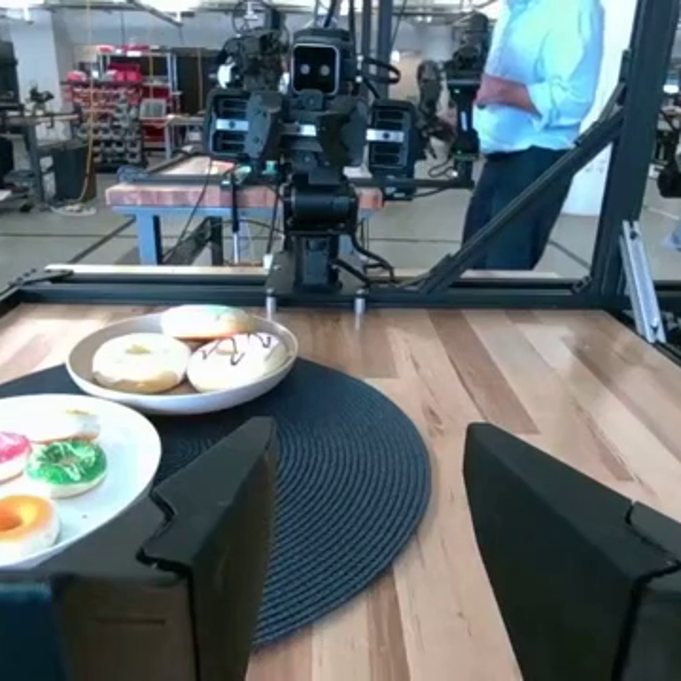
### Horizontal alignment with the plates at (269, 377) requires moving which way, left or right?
It's left for the plates at (269, 377).

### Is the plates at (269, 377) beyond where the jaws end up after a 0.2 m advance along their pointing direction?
yes

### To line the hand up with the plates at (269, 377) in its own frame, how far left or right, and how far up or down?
Shift 0.058 m to the left and 0.133 m down.

